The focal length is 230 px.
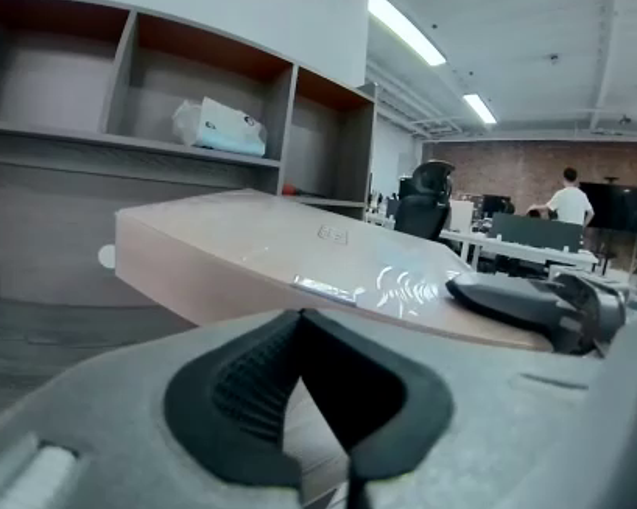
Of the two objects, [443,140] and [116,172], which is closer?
[116,172]

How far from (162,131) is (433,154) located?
5.82 meters

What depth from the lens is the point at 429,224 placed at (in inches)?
46.75

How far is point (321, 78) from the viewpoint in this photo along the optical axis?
1.367ft

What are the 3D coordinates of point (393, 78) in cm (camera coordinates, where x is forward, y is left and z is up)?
(264.0, -110.9, 241.2)

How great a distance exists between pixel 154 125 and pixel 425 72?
3.63 m

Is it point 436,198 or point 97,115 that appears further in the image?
point 436,198

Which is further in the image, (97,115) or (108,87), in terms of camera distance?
(97,115)

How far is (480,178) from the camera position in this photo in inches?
171.59

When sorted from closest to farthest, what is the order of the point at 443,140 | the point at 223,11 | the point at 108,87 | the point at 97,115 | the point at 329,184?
1. the point at 108,87
2. the point at 97,115
3. the point at 223,11
4. the point at 329,184
5. the point at 443,140

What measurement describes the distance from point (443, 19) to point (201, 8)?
8.578 ft

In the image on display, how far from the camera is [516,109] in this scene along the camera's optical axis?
9.878 ft

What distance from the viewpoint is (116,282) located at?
1.325 ft

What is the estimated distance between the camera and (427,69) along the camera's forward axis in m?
2.42

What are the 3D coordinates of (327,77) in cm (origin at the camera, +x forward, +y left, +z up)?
(41.8, -2.5, 38.3)

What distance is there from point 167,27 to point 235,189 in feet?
1.16

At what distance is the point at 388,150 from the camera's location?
4222 millimetres

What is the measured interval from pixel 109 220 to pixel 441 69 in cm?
364.6

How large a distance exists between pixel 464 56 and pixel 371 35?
1259mm

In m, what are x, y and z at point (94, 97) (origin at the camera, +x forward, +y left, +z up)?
(0.264, 0.424, 0.269)

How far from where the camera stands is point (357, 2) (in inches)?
20.14

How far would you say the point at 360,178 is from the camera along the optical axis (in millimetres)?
587

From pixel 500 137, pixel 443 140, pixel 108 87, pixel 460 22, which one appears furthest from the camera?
pixel 443 140
